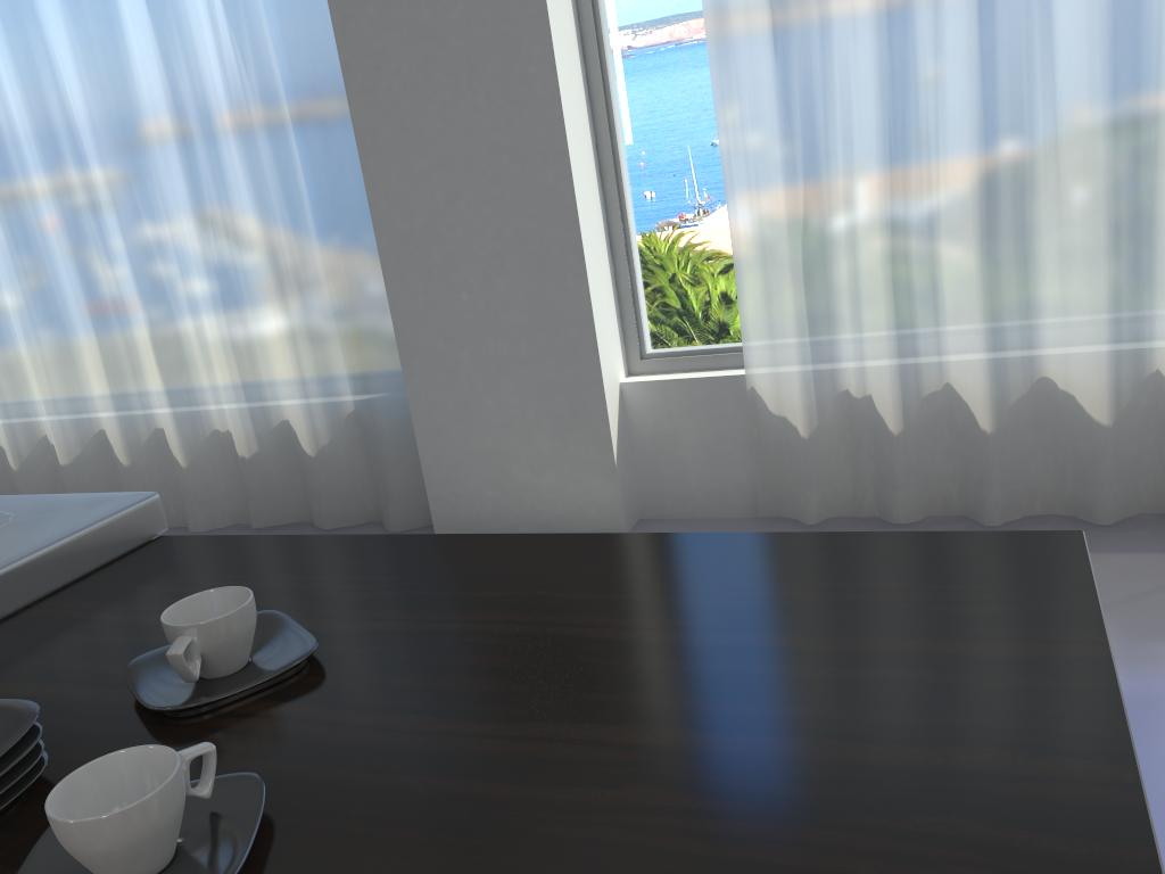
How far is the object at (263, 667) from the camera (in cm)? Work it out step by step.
Opposite edges: (133, 695), (311, 633)
Real size ≈ 16.6 cm
Size in pixels = sqrt((311 - 133)^2 + (695 - 633)^2) = 188 px
Focal length ≈ 1010 px
Depth = focal length * real size / size in pixels = 1010 * 16.6 / 188 = 89.2 cm
